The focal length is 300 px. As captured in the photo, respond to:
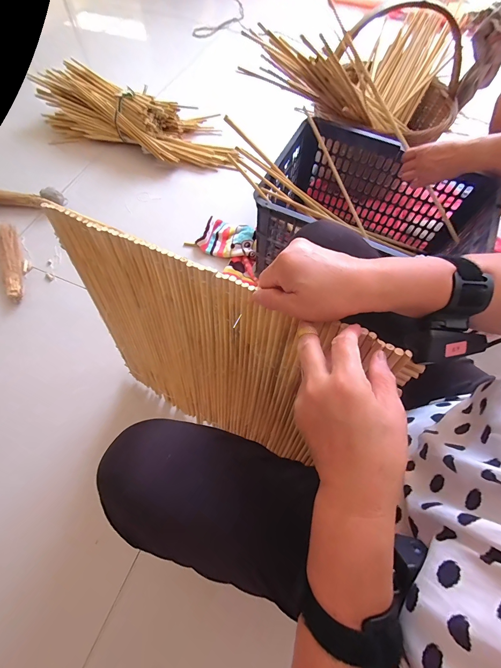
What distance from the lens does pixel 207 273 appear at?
0.326 m

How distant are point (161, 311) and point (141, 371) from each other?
0.285 metres

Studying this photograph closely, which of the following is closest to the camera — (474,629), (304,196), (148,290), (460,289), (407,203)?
(474,629)

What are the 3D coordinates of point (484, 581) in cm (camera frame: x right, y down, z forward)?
(13.8, 14.6, 17.6)

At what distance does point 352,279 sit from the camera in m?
0.251

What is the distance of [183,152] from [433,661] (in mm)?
1228

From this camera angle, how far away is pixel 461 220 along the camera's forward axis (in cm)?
77.5

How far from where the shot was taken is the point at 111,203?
38.83 inches

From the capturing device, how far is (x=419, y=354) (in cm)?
28.3

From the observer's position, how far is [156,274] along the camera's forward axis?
37.4 cm

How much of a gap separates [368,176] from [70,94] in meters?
1.044

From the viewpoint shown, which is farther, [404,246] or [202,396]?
[404,246]

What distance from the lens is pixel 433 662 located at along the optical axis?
0.177 meters

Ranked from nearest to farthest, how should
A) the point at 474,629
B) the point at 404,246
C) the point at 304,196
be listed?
the point at 474,629
the point at 304,196
the point at 404,246

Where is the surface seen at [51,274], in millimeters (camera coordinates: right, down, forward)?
(-580, -174, 870)

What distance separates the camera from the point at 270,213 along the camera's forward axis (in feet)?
2.101

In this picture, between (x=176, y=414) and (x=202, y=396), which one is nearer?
(x=202, y=396)

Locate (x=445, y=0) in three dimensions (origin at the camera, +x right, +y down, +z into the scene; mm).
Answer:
(751, -1285, 1149)

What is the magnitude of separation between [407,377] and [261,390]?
0.211 m

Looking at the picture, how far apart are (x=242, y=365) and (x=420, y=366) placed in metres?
0.225

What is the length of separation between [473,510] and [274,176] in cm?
65.6

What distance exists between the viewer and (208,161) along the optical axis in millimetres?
1043

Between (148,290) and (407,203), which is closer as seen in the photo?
(148,290)
